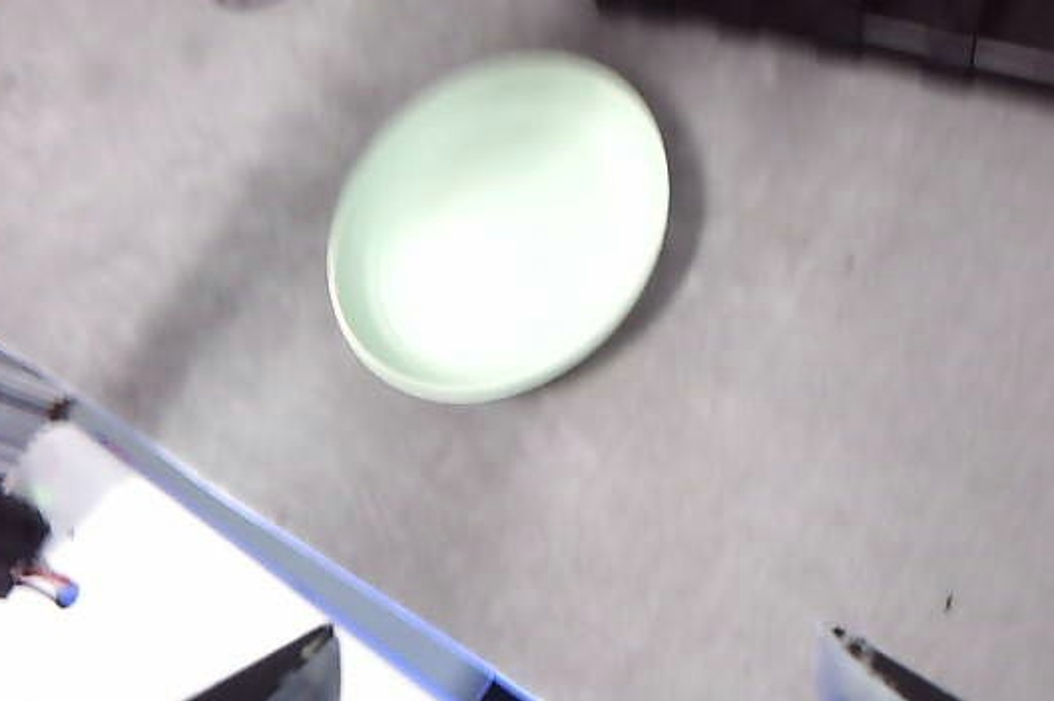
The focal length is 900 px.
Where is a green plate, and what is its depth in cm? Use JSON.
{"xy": [503, 214], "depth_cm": 50.4}
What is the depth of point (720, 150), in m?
0.470
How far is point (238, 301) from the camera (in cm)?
55.9
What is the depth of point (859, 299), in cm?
42.1
